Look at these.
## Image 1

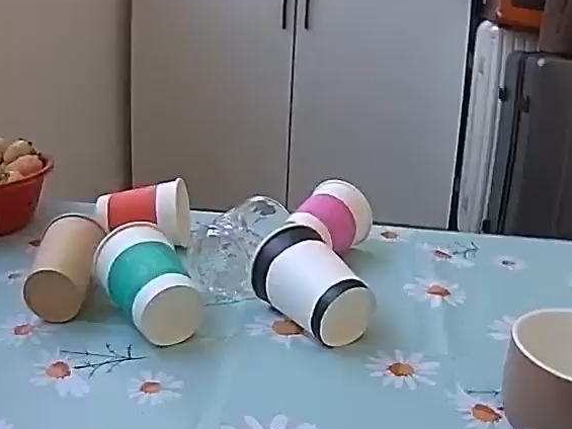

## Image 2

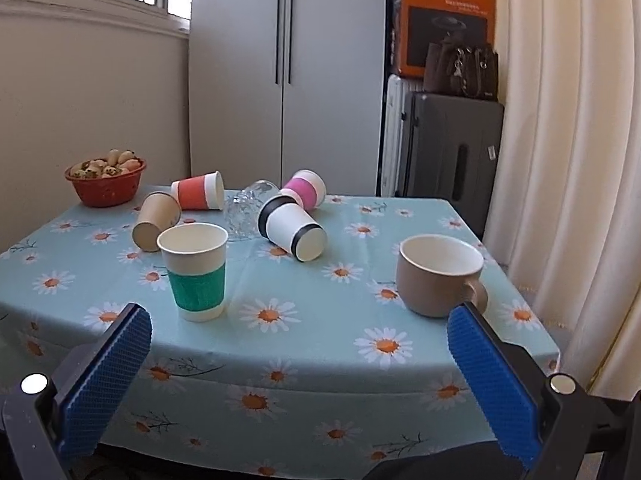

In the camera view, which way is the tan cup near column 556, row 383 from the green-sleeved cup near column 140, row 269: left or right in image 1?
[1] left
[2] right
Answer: 2
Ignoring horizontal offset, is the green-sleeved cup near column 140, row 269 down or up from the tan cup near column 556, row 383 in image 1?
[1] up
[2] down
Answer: 1
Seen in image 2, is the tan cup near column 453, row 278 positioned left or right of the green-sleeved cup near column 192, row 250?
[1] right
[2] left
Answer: 1
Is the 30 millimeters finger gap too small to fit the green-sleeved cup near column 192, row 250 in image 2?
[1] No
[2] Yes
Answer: 2
